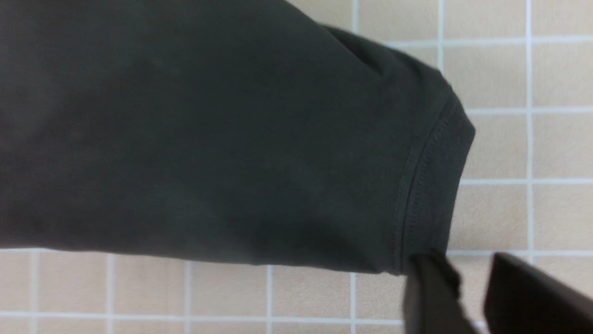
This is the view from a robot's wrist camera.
Q: If I'm looking through this camera, how far away is the spot at pixel (29, 131), in inches?
A: 9.0 inches
Q: Work out how far the spot at pixel (423, 36) is from the spot at pixel (372, 220). Answer in inches.
A: 4.0 inches
Q: Let me know the depth of the spot at pixel (372, 220). Answer in inches.
A: 7.9 inches
Q: What's the z-distance of the spot at pixel (423, 36) from the camera, in inches?
A: 8.8 inches
